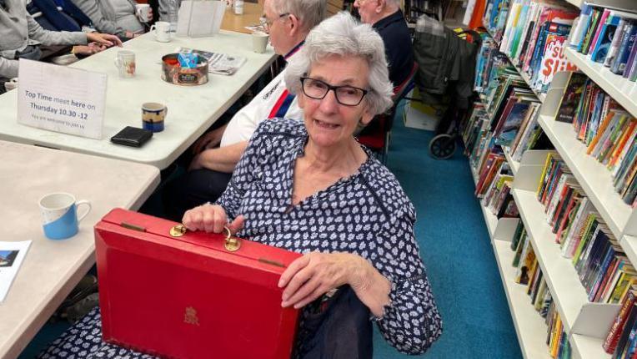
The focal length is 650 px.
> Could you figure out which of the black wallet near [132, 136] and the black framed eyeglasses near [338, 91] is farther away?
the black wallet
> Is the elderly woman near [333, 193]'s width under 0.7 m? (yes/no)
yes
> What is the true 3D distance from the blue and white mug near [61, 214] to the elderly woman near [333, 193] in metres? A rough figure will do.
about 0.6 m
> How wide do my fingers need to spread to hold the blue and white mug near [61, 214] in metres? A rough figure will do.
about 0.1 m
> From this vantage point, how far off is the blue and white mug near [61, 214] in metres? A rough figure will do.
about 1.3 m
